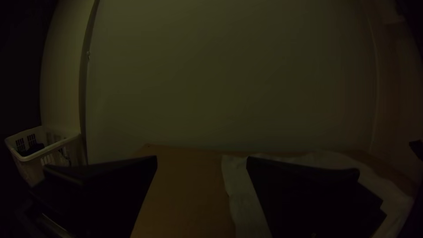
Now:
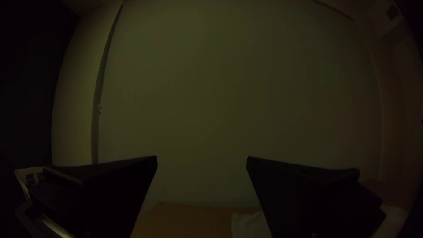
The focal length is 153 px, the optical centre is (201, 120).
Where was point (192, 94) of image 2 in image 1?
[184, 30]
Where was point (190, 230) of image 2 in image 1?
[176, 169]
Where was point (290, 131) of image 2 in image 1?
[284, 76]
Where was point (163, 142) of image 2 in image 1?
[151, 79]
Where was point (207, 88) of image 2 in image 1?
[200, 25]
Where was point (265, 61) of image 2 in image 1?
[262, 7]
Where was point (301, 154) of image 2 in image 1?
[294, 102]
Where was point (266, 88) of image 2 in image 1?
[261, 31]
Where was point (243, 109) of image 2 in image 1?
[237, 48]
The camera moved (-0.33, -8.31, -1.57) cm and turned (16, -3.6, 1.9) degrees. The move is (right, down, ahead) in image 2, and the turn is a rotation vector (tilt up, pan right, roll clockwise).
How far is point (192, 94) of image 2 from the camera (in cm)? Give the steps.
Same point in image 1: (184, 30)
Lens distortion: too large to triangulate
Estimated depth: about 60.7 cm
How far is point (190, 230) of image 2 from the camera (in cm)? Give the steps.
Same point in image 1: (176, 169)
Lens distortion: too large to triangulate
Estimated depth: about 35.7 cm
